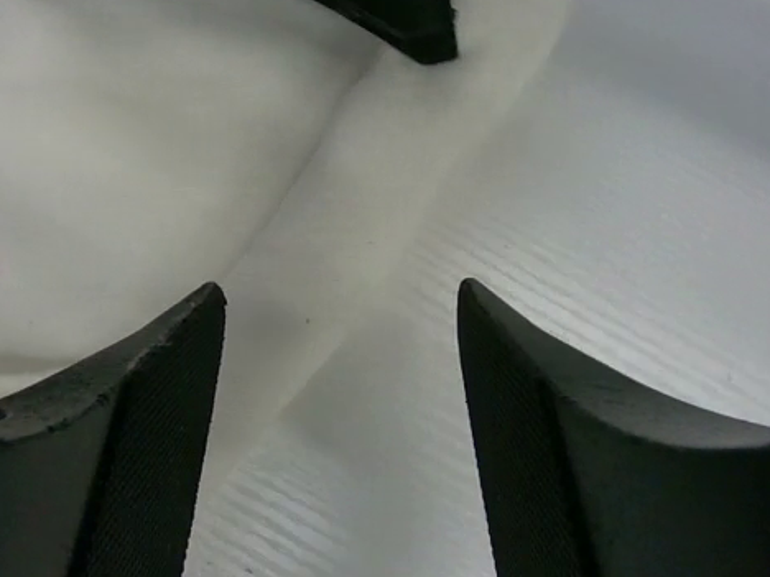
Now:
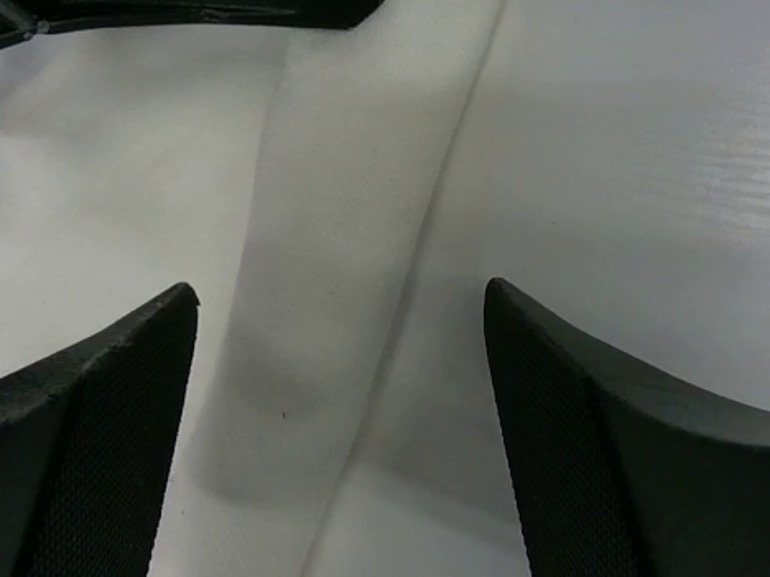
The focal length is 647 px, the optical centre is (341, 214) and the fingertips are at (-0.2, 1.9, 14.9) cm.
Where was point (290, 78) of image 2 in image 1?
[370, 81]
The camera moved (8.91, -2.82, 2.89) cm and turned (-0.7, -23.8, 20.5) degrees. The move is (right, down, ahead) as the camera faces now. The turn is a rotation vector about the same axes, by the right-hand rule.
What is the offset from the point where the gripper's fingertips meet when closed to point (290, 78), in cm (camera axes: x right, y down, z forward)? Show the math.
Match in image 1: (370, 81)
Lens distortion: small
Corrected for the turn = (370, 81) rotated by (0.7, 23.8, -20.5) degrees = (597, 7)
Parallax in x = 597 - 290 = 307 px
Pixels from centre = 597 - 341 = 256 px
Depth = (focal length × move right - pixels from centre × move ahead) / parallax = (647 × 8.91 - 256 × 2.89) / 307 = (5764.77 - 739.84) / 307 = 5024.93 / 307 = 16.4 cm
Right of the camera = (x - centre x) × depth / focal length = (290 - 341) × 16.4 / 647 = -1.3 cm
Down from the camera = (y - centre y) × depth / focal length = (78 - 214) × 16.4 / 647 = -3.4 cm
From the fingertips = (right, down, depth) - fingertips = (-1.3, -3.4, 16.4) - (-0.2, 1.9, 14.9) = (-1.1, -5.3, 1.5) cm
Between the fingers? no
